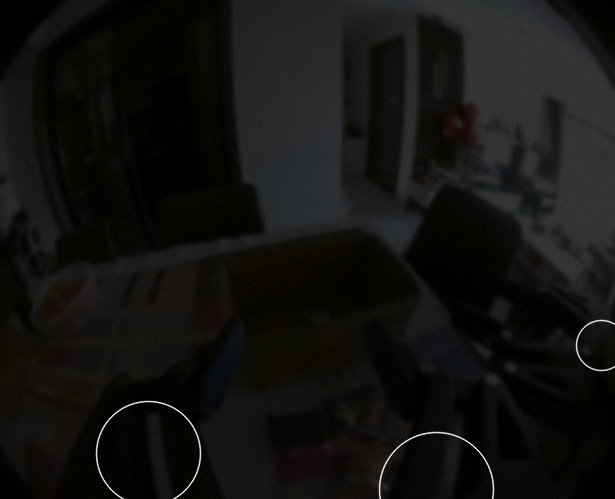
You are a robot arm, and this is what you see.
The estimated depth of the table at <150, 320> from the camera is 41.0cm.
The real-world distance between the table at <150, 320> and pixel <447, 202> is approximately 93.3cm.
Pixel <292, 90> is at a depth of 104.1cm.
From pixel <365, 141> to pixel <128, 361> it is 372.9cm.
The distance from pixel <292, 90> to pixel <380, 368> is 136.4cm.
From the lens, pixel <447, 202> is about 69.9cm away.
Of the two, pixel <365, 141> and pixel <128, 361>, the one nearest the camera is pixel <128, 361>.
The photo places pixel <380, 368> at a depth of 9.1cm.
